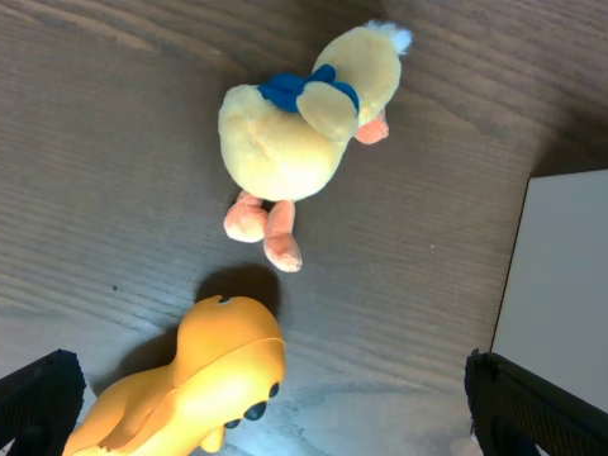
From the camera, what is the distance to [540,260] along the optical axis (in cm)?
27.2

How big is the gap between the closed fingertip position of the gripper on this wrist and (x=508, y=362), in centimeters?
5.1

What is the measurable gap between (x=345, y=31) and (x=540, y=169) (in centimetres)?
16.4

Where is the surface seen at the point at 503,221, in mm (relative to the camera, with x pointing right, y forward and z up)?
(137, 295, 5)

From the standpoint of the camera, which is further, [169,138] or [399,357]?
[399,357]

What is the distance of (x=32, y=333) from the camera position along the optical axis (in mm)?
251

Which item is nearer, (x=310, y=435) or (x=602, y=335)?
(x=602, y=335)

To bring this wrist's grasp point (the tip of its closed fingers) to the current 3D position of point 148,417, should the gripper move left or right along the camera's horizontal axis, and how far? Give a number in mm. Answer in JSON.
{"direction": "left", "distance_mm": 68}

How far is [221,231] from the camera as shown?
0.266 metres

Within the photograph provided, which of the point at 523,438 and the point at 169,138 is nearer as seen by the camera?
the point at 523,438

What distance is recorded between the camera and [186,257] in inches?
10.38

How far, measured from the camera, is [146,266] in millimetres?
260

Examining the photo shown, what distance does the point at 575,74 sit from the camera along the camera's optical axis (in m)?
0.298

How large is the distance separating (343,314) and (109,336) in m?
0.155

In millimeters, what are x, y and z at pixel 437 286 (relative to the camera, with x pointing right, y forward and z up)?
(90, 290, -40)

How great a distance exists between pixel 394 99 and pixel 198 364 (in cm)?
20.6

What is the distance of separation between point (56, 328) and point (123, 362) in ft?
0.159

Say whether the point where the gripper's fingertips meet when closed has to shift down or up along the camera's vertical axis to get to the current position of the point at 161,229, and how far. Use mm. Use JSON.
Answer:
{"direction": "up", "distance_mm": 33}

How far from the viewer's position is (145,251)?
0.851ft

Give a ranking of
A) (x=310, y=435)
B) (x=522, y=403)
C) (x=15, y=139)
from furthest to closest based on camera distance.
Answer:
(x=310, y=435)
(x=15, y=139)
(x=522, y=403)

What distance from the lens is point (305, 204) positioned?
0.899 feet

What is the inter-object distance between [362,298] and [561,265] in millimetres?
119

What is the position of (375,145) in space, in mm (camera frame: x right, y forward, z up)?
(47, 279, 55)

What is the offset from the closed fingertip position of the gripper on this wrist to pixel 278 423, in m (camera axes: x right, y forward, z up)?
(-0.009, 0.182, -0.099)

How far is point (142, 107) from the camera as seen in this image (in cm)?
25.6

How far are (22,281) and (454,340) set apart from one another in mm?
291

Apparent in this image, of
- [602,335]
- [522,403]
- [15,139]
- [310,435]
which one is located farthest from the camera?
[310,435]
